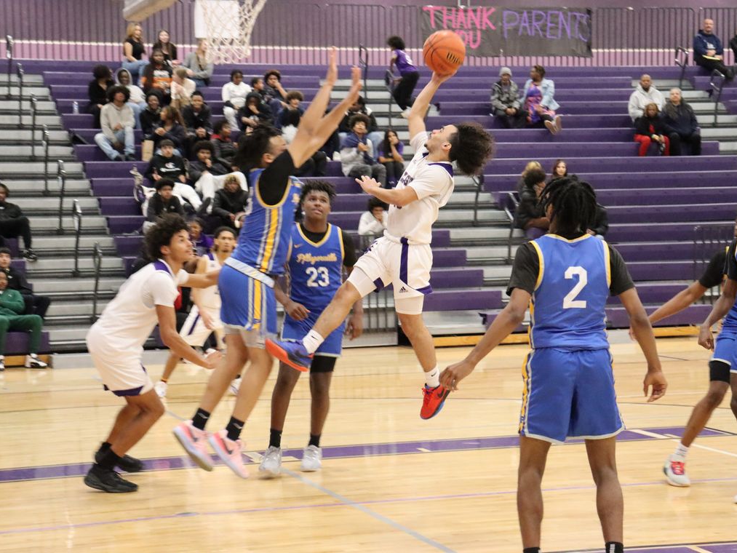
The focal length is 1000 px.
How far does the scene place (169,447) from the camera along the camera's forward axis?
24.1ft

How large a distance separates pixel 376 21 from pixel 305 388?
14.1 m

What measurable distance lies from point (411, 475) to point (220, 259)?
14.8ft

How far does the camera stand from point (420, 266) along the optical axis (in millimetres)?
6290

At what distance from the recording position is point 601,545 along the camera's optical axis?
4.78m

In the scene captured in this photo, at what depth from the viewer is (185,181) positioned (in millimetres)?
14212

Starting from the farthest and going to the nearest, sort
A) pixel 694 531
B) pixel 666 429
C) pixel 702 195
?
pixel 702 195, pixel 666 429, pixel 694 531

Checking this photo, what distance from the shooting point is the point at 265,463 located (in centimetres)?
622

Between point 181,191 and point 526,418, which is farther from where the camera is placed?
point 181,191

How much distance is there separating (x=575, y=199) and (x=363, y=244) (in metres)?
9.75

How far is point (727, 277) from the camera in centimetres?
599

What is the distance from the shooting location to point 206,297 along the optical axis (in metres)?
10.1

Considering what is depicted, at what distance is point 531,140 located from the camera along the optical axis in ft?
59.5

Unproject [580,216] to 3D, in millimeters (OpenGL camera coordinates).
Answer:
(859, 243, -4045)

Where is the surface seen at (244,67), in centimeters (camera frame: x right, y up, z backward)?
(-234, 396, -1885)

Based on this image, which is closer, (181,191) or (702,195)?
(181,191)

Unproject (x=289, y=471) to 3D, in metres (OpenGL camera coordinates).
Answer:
(-0.51, -1.26, -6.42)

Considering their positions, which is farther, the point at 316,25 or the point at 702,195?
the point at 316,25

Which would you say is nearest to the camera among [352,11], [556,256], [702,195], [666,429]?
[556,256]

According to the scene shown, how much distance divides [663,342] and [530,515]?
1059cm

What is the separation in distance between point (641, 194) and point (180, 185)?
310 inches

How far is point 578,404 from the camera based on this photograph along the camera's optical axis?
4010mm

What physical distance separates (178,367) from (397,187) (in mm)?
6759
